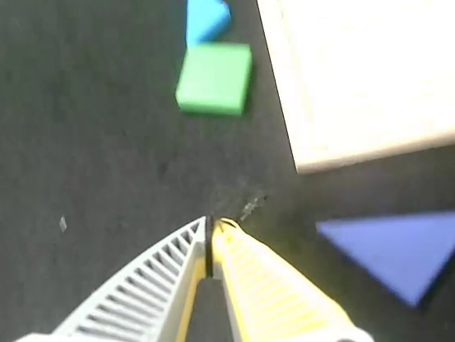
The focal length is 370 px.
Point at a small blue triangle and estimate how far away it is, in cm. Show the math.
Pixel: (204, 11)
Edge pixels: (185, 12), (230, 13)
Size in the image = √((230 - 185)² + (13 - 12)²) = 45 px
Actual size ≈ 2.7 cm
Distance from the camera = focal length × actual size / size in the image = 370 × 2.7 / 45 = 22.2 cm
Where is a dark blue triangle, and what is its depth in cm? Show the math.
Pixel: (401, 245)
Edge pixels: (396, 215), (403, 300)
Size in the image = √((403 - 396)² + (300 - 215)²) = 85 px
Actual size ≈ 3.6 cm
Distance from the camera = focal length × actual size / size in the image = 370 × 3.6 / 85 = 15.7 cm
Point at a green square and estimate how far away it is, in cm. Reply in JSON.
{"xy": [213, 77], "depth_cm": 20.3}
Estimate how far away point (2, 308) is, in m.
0.182
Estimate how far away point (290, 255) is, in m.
0.170
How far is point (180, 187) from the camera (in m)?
0.190
